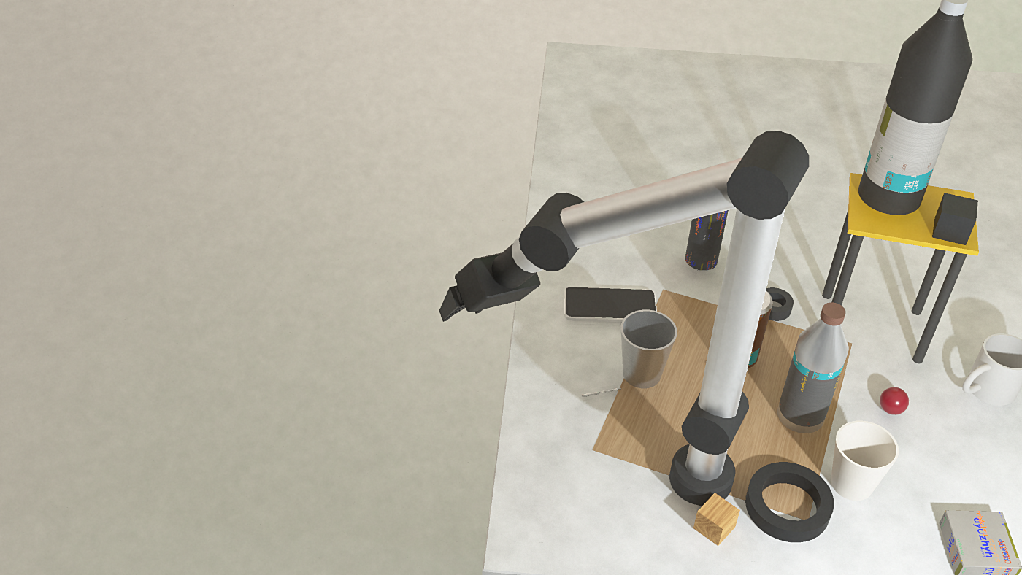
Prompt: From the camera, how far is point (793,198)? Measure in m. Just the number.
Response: 1.94

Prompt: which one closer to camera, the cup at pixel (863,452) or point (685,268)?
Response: cup at pixel (863,452)

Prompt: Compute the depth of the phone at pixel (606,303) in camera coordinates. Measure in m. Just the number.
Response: 1.73

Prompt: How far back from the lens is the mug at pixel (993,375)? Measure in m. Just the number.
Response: 1.57

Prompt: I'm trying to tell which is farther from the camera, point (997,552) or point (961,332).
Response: point (961,332)

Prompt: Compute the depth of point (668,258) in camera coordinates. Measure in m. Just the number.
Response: 1.82

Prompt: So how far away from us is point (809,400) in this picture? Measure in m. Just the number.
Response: 1.51

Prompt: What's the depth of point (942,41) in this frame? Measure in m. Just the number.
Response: 1.37

